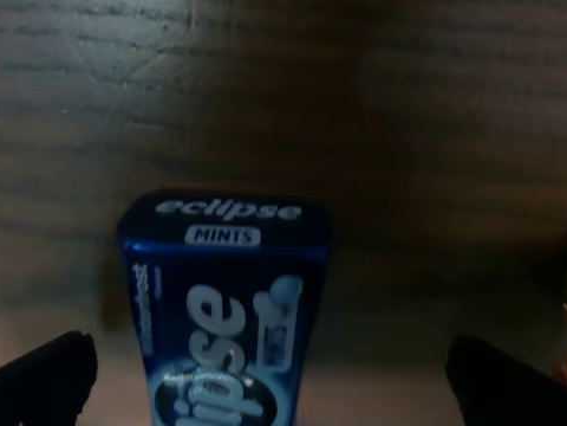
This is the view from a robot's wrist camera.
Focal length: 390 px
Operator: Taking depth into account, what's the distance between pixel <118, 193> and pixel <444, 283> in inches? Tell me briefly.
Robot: About 3.2 inches apart.
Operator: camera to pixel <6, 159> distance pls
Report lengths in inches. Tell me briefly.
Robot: Roughly 3.3 inches.
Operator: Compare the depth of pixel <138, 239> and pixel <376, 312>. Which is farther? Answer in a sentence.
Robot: It's pixel <376, 312>.
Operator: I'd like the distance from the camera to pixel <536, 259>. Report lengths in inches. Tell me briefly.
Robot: Estimated at 3.7 inches.
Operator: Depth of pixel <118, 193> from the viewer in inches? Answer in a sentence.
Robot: I'd say 3.4 inches.
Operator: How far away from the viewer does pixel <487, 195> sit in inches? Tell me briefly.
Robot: About 3.4 inches from the camera.
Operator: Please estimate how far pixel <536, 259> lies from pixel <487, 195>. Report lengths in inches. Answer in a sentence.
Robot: I get 0.9 inches.
